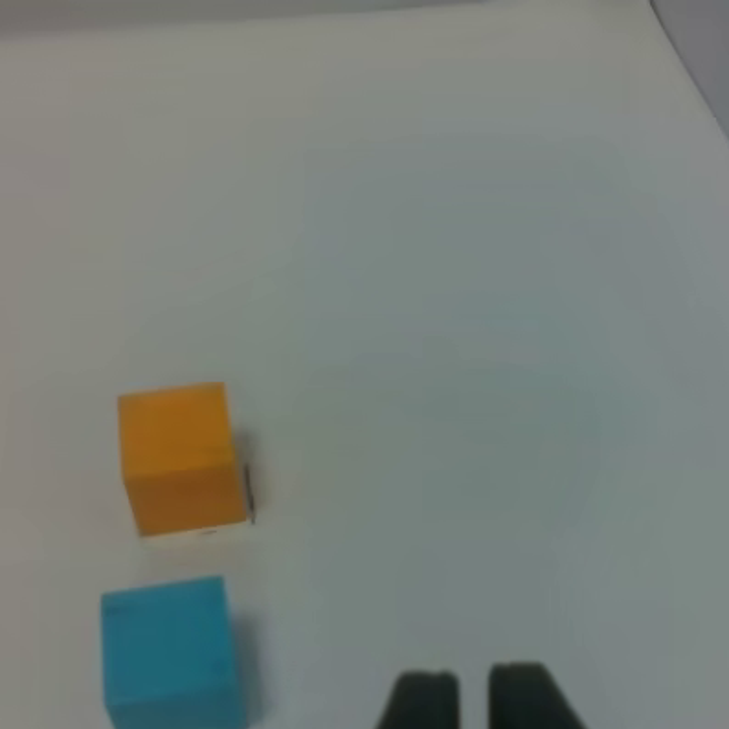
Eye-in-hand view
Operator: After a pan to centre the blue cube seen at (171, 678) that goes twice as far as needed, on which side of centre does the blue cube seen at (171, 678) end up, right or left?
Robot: right
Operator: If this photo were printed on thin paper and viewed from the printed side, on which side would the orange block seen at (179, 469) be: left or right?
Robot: left
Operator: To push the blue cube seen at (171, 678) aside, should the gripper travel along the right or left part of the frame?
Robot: left
